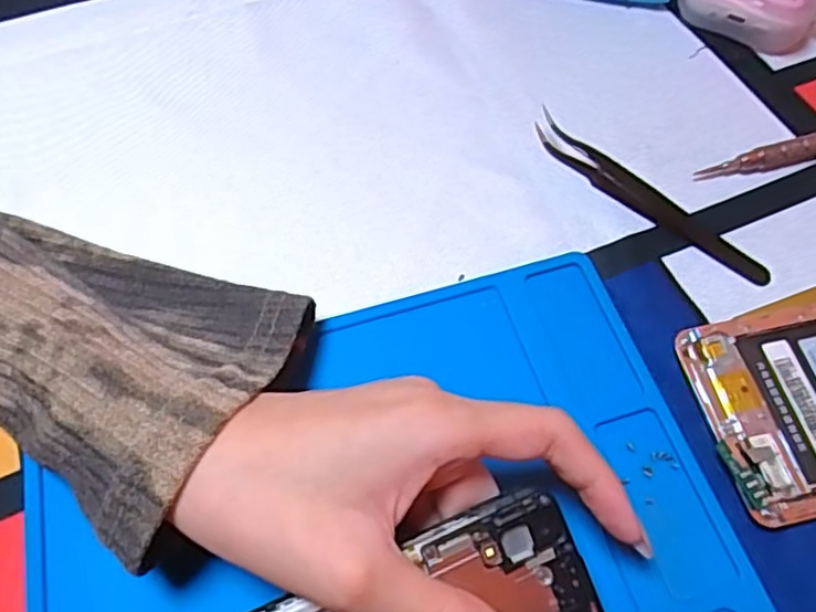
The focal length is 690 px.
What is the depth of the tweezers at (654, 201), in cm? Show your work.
Opposite edges: (536, 124), (764, 286)
Actual size parallel to the image plane ~ 12.3 cm
Size in pixels = sqrt((764 - 536)**2 + (286 - 124)**2) = 280 px
Distance from the camera = focal length * actual size / size in pixels = 690 * 12.3 / 280 = 30.3 cm
